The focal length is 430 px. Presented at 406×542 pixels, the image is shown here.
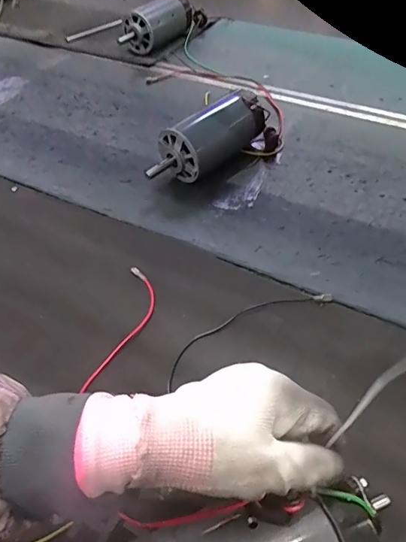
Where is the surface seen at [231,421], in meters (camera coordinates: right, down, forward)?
(0.015, 0.079, 0.225)

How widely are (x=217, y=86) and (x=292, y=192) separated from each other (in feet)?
1.08

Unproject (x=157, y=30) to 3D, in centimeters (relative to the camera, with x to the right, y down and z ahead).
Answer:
(-9.5, -50.5, 89.4)

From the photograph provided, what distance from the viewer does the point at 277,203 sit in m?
0.59

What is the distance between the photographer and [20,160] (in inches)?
26.58

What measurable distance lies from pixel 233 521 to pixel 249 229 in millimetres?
357

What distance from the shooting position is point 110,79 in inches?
33.55

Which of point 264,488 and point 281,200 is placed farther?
point 281,200

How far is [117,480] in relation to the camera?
215 millimetres

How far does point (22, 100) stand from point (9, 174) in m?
0.27

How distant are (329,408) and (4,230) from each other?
0.47m

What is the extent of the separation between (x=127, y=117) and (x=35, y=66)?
325 millimetres

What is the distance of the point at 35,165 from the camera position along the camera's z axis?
666 millimetres

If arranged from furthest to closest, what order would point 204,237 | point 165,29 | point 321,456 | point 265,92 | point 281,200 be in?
1. point 165,29
2. point 265,92
3. point 281,200
4. point 204,237
5. point 321,456

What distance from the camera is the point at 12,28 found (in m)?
1.05

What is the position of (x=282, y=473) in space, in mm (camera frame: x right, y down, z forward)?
(42, 106, 224)

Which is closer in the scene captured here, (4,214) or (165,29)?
(4,214)

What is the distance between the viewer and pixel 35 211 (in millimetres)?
574

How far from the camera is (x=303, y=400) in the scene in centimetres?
24.3

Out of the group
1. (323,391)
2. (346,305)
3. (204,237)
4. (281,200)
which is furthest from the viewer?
(281,200)

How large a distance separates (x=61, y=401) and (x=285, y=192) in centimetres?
45.9

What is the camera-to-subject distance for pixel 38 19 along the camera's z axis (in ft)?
3.36

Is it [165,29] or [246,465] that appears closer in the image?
[246,465]
